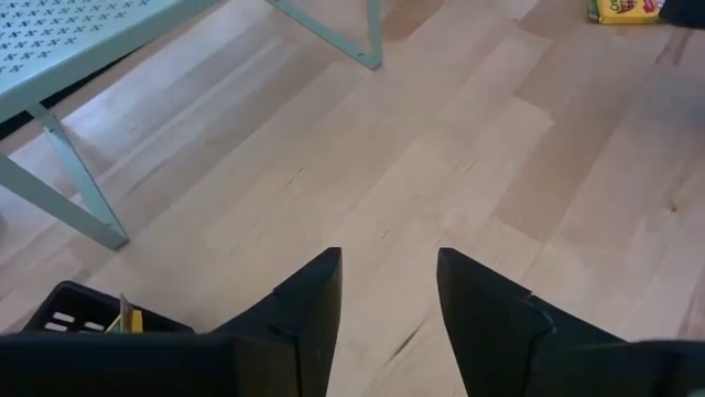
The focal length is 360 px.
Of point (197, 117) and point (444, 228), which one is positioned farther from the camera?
point (197, 117)

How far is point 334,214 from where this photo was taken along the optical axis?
0.308 meters

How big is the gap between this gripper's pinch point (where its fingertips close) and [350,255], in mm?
180

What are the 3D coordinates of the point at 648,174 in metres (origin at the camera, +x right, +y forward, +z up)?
(0.245, 0.295, 0.023)

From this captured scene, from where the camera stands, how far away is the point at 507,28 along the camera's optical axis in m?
0.405

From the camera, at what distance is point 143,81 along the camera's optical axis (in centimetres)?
42.5

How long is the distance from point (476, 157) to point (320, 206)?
148mm

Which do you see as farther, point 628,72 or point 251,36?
point 251,36

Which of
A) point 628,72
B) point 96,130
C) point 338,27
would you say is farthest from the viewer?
point 338,27

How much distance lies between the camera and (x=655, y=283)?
25.2cm

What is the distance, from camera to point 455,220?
293 millimetres

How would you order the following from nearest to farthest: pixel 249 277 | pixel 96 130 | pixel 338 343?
pixel 338 343, pixel 249 277, pixel 96 130

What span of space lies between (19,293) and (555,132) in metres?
0.491

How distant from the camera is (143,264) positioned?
0.302 metres

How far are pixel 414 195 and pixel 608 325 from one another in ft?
0.545

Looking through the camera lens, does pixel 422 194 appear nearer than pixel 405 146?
Yes

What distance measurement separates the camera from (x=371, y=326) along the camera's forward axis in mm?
258

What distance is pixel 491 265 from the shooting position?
0.272 metres

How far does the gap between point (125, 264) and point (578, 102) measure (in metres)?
0.442

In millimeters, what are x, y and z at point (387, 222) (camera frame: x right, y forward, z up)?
(26, 299, -17)

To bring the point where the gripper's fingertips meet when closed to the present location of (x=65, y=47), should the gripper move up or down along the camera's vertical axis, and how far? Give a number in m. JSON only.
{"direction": "up", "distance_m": 0.109}

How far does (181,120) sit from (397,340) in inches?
12.44

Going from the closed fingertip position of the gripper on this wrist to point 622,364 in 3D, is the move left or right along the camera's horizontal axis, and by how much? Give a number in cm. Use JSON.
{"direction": "right", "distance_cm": 2.1}

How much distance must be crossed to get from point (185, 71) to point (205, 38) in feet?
0.203

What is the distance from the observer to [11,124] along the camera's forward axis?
1.336ft

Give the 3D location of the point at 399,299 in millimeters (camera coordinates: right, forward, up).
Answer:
(33, 266, -73)

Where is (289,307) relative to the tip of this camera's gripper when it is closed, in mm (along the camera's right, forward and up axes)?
(-23, -42, -1)
